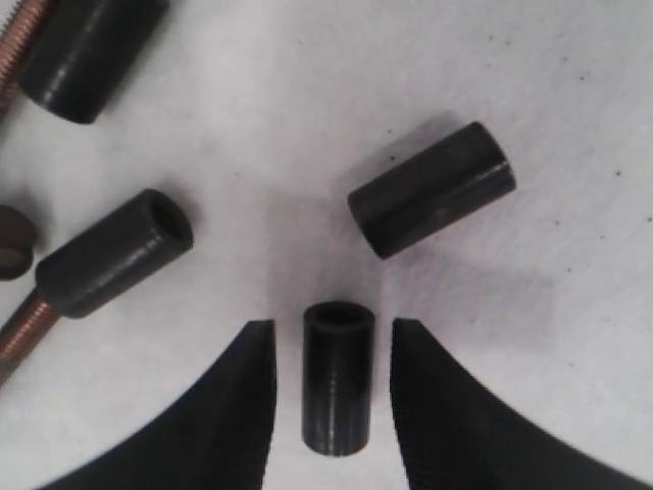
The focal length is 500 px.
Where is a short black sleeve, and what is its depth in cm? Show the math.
Position in the image: (339, 389)
Edge pixels: (337, 456), (339, 301)
Apparent size = √((339 - 337)² + (456 - 301)²) = 155 px
Physical size ≈ 3.8 cm
Distance = focal length · physical size / apparent size = 500 · 3.8 / 155 = 12.3 cm
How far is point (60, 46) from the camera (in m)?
0.11
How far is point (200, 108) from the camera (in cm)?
12.5
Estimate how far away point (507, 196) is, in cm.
12.4
